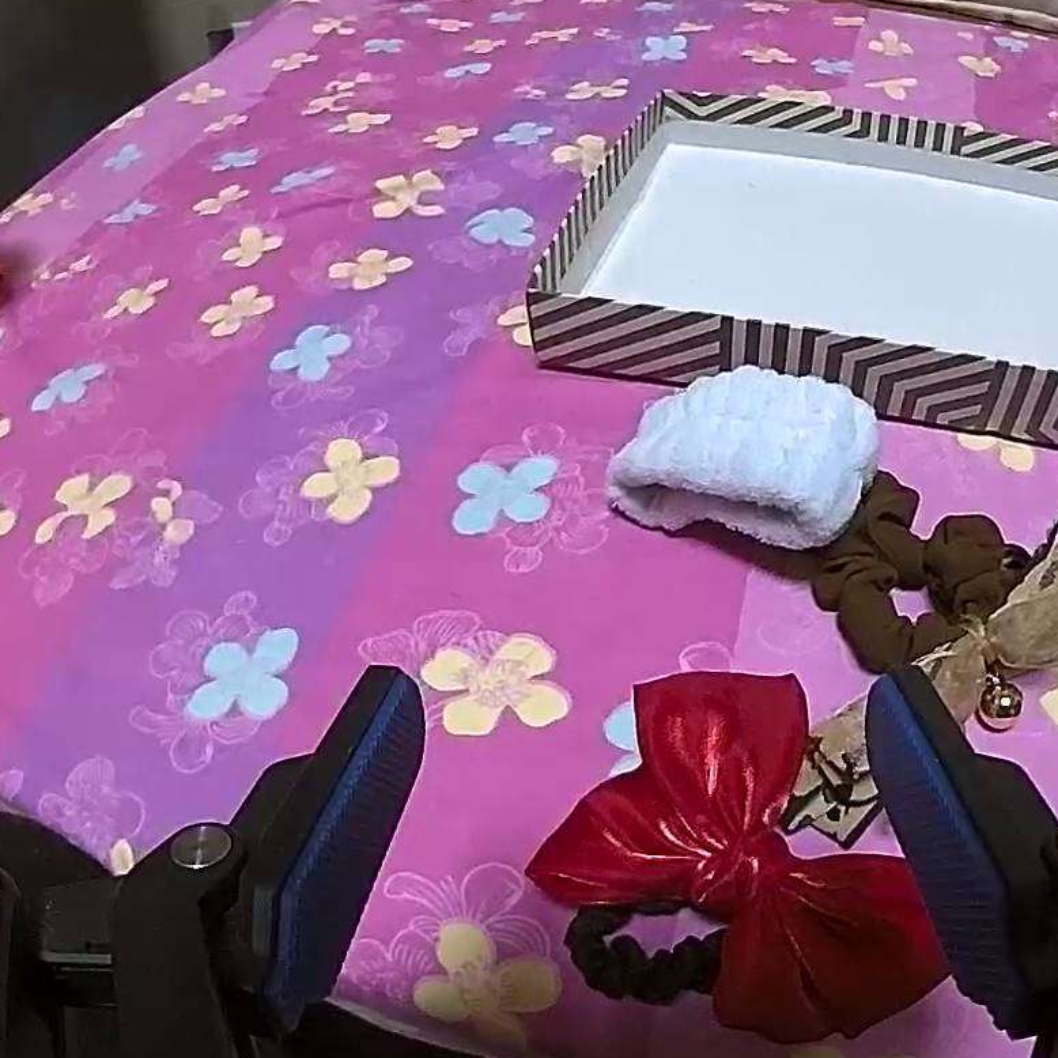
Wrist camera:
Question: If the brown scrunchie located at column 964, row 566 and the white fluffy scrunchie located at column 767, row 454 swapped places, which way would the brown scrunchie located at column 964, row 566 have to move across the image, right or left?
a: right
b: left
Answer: b

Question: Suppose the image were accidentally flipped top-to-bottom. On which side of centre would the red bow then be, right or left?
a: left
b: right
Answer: b

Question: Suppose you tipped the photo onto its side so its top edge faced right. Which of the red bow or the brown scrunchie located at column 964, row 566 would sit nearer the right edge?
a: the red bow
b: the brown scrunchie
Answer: b

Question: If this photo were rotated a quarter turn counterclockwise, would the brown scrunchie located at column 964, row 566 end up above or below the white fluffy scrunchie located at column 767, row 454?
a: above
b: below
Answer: a

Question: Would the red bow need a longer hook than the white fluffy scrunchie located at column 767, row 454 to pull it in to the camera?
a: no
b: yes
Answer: a

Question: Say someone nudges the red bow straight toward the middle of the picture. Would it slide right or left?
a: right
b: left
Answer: b

